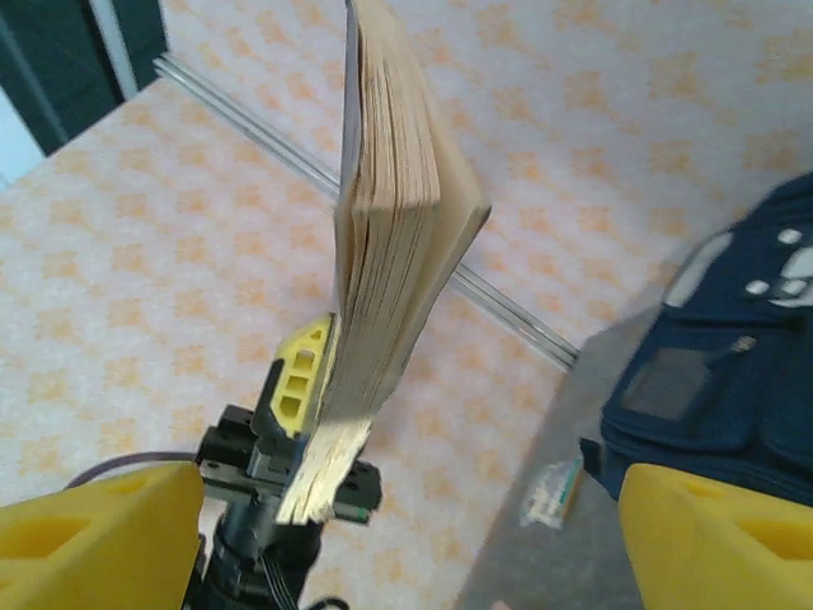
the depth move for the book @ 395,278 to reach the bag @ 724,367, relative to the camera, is farther
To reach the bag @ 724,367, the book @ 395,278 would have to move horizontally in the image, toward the right.
